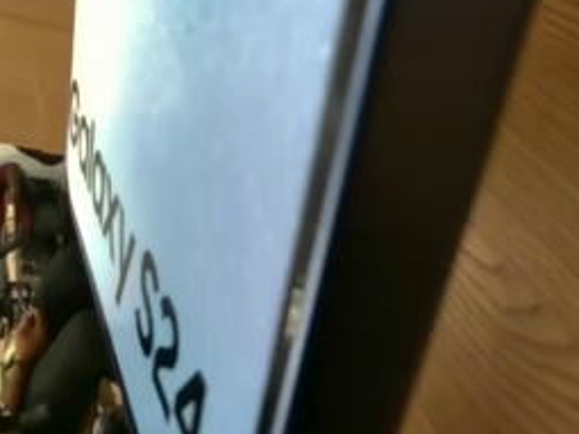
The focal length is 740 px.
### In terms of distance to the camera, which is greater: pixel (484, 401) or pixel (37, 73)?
Pixel (37, 73)

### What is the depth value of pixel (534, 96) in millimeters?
472 mm

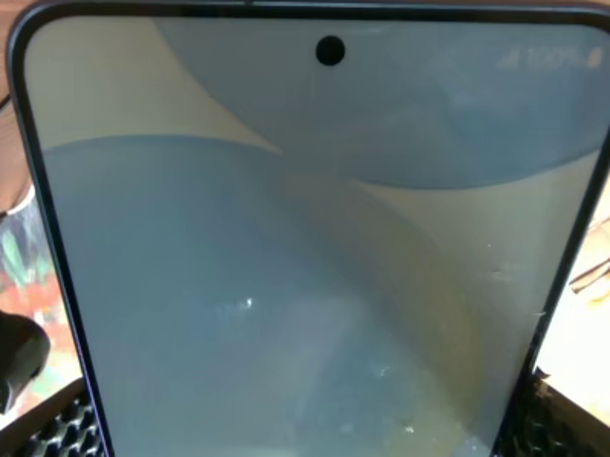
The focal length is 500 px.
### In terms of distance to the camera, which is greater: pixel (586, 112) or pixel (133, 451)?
Pixel (133, 451)

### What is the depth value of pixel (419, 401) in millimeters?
84 mm

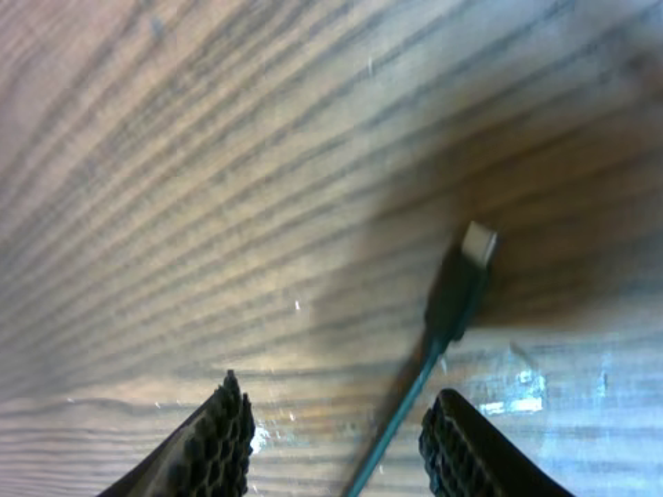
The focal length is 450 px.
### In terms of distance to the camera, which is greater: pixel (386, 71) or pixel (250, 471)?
Pixel (250, 471)

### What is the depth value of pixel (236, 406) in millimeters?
83 mm

